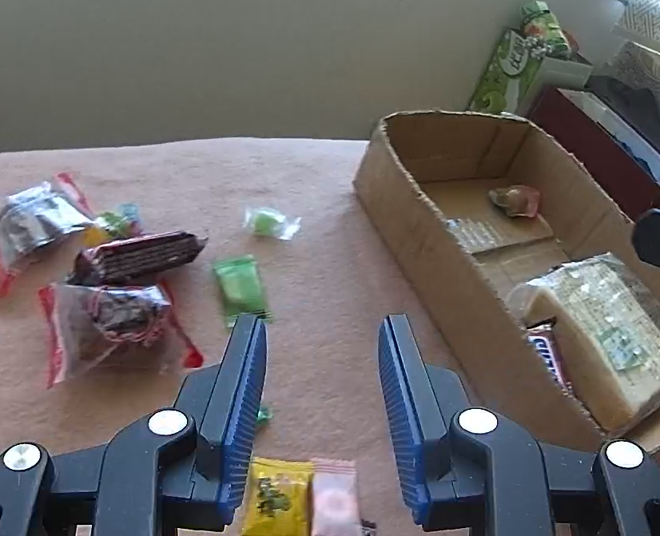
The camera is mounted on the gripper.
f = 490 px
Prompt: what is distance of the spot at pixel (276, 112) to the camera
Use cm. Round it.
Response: 82cm

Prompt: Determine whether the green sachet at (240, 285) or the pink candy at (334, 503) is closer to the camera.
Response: The pink candy

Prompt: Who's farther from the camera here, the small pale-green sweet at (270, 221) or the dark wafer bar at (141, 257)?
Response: The small pale-green sweet

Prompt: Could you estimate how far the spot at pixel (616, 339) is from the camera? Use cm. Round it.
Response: 26cm

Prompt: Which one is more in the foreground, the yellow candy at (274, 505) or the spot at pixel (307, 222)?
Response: The yellow candy at (274, 505)

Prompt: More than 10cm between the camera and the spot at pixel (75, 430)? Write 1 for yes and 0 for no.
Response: 1

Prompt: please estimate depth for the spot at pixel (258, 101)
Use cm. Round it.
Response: 79cm

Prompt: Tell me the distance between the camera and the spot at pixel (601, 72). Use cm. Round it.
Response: 106cm

